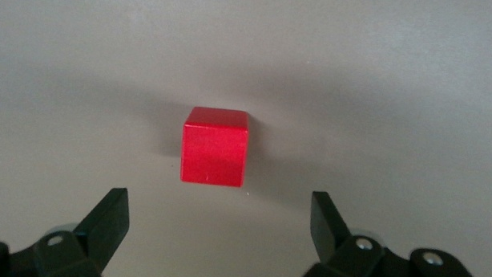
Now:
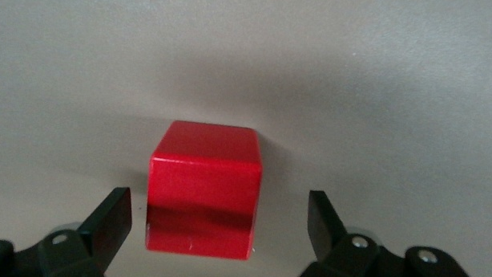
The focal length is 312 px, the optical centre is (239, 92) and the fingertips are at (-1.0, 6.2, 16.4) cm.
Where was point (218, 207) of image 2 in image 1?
[223, 154]
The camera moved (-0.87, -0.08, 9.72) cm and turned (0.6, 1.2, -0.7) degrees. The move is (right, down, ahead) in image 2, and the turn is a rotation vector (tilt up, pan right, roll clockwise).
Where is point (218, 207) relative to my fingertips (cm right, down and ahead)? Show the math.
Match in image 1: (223, 154)
Lens distortion: small
With the camera's turn undone = (223, 154) rotated by (-0.6, -1.2, 0.7) degrees = (216, 157)
Shift in y = 157 - 207 = -50 px
Pixels from centre = 157 - 92 = 65 px
Depth = (focal length · move down - pixels from centre · move ahead) / shift = (312 · (-0.08) - 65 · 9.72) / (-50) = (-24.96 - 631.8) / (-50) = -656.76 / (-50) = 13.1 cm
Right of the camera = (x - centre x) · depth / focal length = (218 - 239) · 13.1 / 312 = -0.9 cm
Down from the camera = (y - centre y) · depth / focal length = (207 - 92) · 13.1 / 312 = 4.8 cm
From the fingertips = (right, down, depth) - fingertips = (-0.9, 4.8, 13.1) - (-1.0, 6.2, 16.4) = (0.1, -1.4, -3.3) cm
If I closed now, would that point be between the fingertips? maybe
